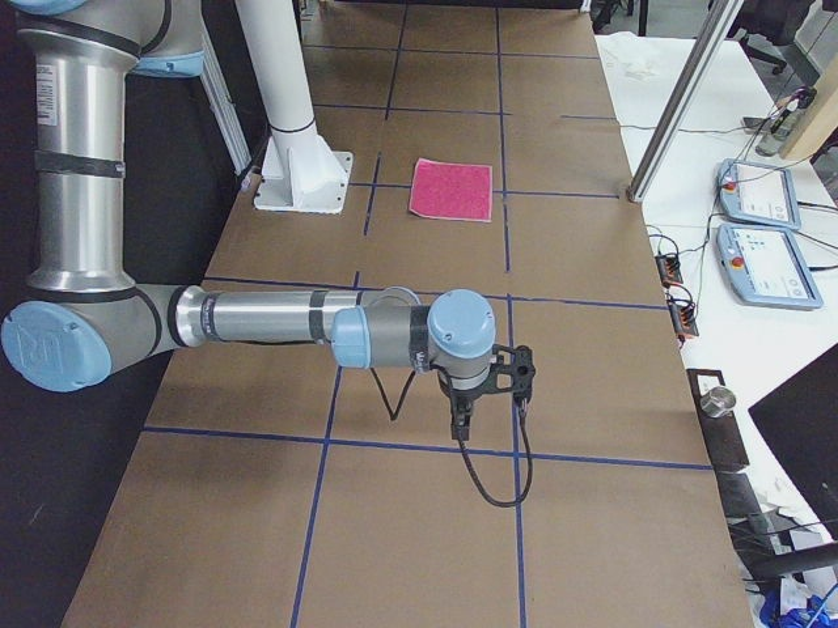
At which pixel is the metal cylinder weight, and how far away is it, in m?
(716, 402), 1.081 m
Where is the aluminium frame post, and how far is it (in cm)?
(715, 20), 102.5 cm
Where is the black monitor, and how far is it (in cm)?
(798, 420), 88.5 cm
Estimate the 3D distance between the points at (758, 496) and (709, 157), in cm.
120.0
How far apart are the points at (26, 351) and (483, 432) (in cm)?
78.9
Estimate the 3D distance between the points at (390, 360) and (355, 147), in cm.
117.4
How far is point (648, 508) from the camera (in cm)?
94.1
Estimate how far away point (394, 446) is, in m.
1.013
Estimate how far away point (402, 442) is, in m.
1.016
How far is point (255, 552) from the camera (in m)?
0.900
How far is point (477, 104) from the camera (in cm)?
172.8
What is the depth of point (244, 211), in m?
1.405
